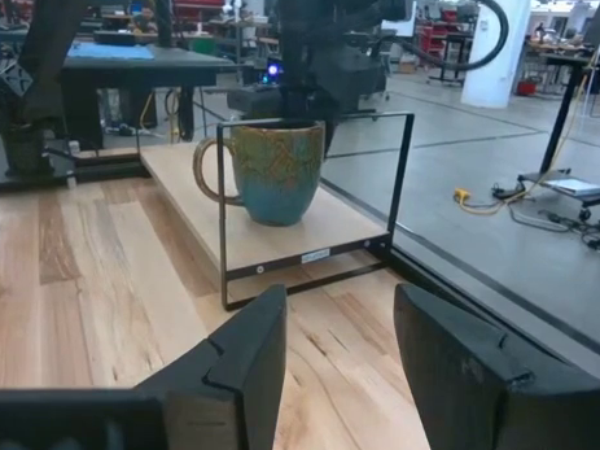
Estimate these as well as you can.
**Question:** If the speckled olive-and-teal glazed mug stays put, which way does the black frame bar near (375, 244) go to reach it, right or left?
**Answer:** Left.

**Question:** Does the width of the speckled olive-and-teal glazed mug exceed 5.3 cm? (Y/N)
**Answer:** Y.

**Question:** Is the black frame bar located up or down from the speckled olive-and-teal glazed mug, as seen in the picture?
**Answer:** Down.

